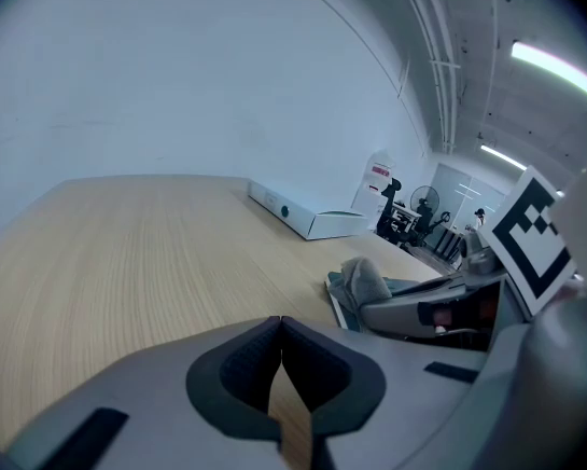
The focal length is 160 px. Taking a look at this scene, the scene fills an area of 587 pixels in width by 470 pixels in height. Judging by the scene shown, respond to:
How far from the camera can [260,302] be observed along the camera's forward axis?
168 millimetres

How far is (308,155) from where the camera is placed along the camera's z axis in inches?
42.37

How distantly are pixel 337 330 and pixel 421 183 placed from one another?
5.020 m

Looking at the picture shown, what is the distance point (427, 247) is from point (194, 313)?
191.14 inches

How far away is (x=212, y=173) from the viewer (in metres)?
0.728

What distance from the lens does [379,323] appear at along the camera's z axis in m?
0.136

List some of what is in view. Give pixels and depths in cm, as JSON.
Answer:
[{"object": "white box", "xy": [305, 215], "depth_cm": 32.3}]

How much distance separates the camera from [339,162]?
1.320 m

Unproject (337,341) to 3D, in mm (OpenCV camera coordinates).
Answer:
(23, 54, 73)

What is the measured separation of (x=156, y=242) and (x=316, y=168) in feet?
3.863

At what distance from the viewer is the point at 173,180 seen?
1.574 ft

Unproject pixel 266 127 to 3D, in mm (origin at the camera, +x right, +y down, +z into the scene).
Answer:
(-140, -596, 793)

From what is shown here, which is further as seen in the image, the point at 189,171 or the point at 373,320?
the point at 189,171

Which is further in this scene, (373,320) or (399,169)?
(399,169)

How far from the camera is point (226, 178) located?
683 mm

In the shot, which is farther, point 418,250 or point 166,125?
point 418,250

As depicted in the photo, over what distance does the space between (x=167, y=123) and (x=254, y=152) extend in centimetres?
46.1

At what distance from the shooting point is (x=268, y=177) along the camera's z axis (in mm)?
961
